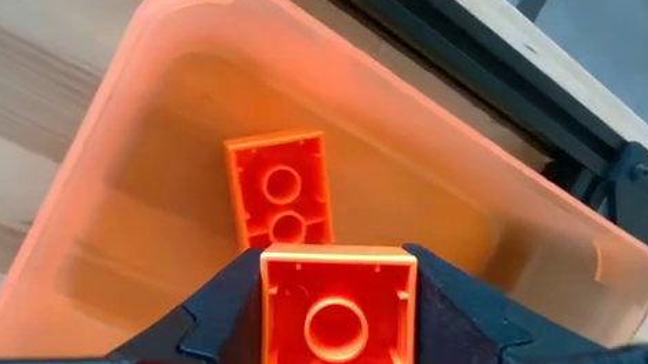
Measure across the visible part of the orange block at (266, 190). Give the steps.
True span: about 3.2 cm
Edge pixels: (231, 194), (326, 185)
Span in pixels = sqrt((326 - 231)^2 + (194 - 185)^2) = 95 px
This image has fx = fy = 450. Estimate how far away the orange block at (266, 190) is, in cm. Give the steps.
Depth = focal length * true span / span in pixels = 450 * 3.2 / 95 = 15.2 cm
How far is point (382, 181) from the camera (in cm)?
18.9
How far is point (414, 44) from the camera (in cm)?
16.4
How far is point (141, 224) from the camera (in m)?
0.164
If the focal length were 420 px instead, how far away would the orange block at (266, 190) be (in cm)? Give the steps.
Depth = focal length * true span / span in pixels = 420 * 3.2 / 95 = 14.1 cm
